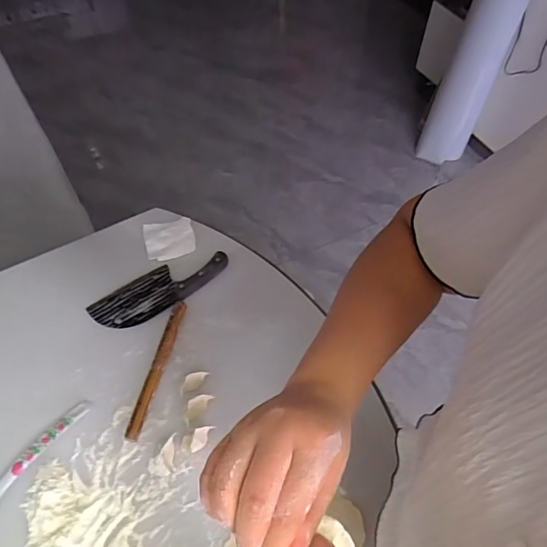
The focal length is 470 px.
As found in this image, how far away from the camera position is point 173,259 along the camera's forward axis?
0.881 m

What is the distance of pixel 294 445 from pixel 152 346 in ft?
1.792

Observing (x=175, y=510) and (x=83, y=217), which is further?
(x=83, y=217)

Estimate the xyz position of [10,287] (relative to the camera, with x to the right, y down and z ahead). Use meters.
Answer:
(-0.471, 0.024, 0.842)

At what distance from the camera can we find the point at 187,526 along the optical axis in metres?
0.631

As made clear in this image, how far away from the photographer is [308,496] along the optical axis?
263mm

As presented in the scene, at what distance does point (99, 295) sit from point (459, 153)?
6.285ft

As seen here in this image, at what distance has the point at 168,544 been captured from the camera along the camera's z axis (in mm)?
618

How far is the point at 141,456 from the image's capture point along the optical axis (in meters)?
0.681

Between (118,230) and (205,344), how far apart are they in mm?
316

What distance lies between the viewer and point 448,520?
29.8cm

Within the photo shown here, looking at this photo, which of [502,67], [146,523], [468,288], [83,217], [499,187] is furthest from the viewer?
[502,67]

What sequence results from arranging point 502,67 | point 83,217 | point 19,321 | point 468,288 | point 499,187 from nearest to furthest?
1. point 499,187
2. point 468,288
3. point 19,321
4. point 83,217
5. point 502,67

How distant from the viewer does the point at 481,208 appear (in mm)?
334

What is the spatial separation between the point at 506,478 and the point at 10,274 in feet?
2.812

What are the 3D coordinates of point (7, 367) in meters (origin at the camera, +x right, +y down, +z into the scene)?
(-0.439, 0.156, 0.775)

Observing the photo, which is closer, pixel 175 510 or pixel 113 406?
pixel 175 510

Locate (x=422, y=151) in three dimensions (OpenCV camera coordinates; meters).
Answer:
(0.711, -0.581, 2.249)

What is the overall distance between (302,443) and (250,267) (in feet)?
2.028

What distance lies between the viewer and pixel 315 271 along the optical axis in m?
1.846

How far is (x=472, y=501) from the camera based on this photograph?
0.275 m

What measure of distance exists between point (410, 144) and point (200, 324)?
76.16 inches

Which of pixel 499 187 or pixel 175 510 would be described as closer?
pixel 499 187
